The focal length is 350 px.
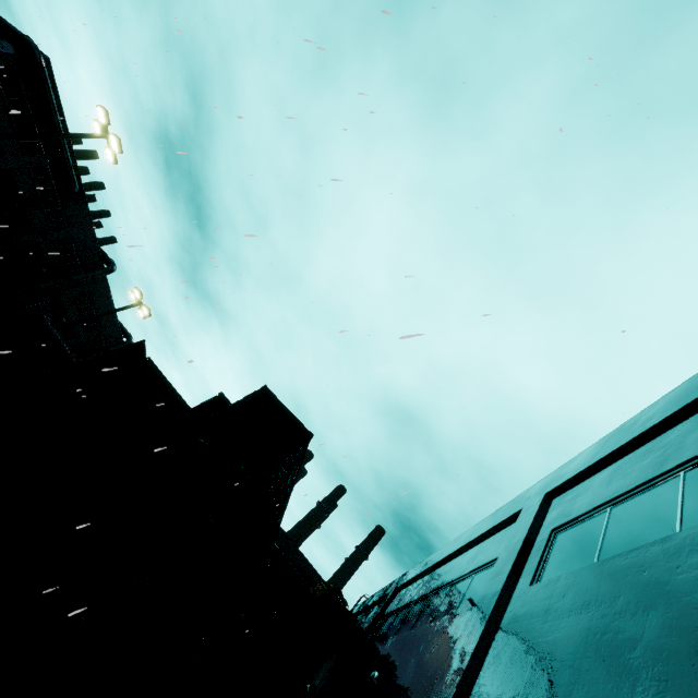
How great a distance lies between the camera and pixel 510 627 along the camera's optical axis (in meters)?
6.13

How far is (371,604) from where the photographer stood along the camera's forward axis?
18891 mm

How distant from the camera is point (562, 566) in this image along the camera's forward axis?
21.1 ft

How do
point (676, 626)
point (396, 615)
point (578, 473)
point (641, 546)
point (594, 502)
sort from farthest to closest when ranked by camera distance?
1. point (396, 615)
2. point (578, 473)
3. point (594, 502)
4. point (641, 546)
5. point (676, 626)

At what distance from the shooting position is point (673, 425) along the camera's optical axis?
6.41 metres

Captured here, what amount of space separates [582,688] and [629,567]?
1.65 metres

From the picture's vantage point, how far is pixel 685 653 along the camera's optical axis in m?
3.30

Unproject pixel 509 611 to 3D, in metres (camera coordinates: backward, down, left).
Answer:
(-6.56, 4.93, -3.02)

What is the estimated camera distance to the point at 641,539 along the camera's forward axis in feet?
17.0

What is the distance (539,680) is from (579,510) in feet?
11.4

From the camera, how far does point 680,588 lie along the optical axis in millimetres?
3859

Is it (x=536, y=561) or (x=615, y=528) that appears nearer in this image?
(x=615, y=528)

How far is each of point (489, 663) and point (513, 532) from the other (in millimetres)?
3383

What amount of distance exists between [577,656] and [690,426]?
166 inches

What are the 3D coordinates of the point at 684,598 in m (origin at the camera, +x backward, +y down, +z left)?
(-3.73, 2.66, -3.58)

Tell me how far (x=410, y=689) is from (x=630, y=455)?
6916mm

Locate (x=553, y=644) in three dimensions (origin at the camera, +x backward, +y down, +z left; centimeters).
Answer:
(-491, 415, -288)

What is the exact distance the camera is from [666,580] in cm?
408

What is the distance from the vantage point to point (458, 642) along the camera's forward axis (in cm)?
684

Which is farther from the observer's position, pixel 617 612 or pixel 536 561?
pixel 536 561

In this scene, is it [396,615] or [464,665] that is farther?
[396,615]

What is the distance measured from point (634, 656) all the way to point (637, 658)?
6cm

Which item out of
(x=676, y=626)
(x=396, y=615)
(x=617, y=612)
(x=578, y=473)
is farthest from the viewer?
(x=396, y=615)
